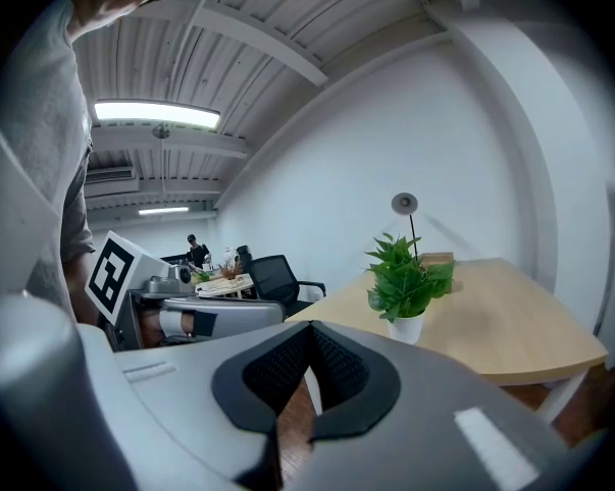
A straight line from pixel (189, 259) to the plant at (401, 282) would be 3.55m long.
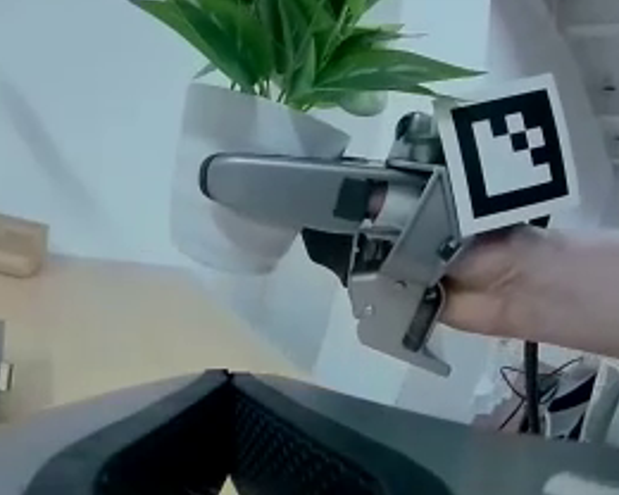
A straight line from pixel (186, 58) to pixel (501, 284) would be 0.79m long.
